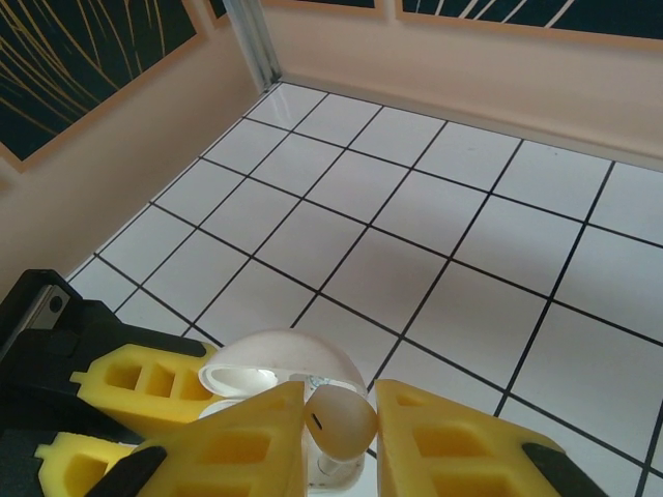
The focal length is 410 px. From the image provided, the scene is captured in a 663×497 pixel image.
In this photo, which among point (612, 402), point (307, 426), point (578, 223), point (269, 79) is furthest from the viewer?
point (269, 79)

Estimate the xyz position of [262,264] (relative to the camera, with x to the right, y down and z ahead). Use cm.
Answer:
(-7.9, 1.3, 47.0)

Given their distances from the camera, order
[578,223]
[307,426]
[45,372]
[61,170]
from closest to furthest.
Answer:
[307,426], [45,372], [578,223], [61,170]

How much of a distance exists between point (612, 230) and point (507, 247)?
0.336ft

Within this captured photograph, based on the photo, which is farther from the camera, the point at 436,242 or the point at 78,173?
the point at 78,173

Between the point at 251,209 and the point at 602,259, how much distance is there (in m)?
0.393

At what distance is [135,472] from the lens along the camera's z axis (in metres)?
0.058

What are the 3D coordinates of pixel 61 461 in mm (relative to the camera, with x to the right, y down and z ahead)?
(-73, 56, 110)

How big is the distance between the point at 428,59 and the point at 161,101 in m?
0.394

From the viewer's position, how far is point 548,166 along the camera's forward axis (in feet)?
1.528

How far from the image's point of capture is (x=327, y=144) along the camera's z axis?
57.0 cm

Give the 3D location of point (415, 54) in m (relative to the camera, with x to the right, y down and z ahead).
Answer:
(0.115, -0.270, 0.553)

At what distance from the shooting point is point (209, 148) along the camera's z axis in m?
0.623

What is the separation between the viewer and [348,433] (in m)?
0.086

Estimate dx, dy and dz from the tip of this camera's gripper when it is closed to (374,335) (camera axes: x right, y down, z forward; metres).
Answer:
(0.039, 0.045, 0.297)

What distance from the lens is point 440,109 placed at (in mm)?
576

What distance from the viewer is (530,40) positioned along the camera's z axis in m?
0.454

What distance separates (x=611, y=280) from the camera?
37.3cm

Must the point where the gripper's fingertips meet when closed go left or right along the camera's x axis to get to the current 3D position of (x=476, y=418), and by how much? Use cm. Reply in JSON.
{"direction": "right", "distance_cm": 2.3}

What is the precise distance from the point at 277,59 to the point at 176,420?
0.721m

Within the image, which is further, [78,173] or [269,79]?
[269,79]

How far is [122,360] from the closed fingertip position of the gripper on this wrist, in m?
0.078

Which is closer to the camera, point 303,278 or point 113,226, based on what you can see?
point 303,278

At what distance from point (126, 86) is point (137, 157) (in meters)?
0.101

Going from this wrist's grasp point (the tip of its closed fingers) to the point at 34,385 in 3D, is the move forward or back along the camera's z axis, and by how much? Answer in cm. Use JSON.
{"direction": "forward", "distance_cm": 2.7}

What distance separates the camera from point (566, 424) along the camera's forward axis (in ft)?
1.033

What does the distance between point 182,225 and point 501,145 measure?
417mm
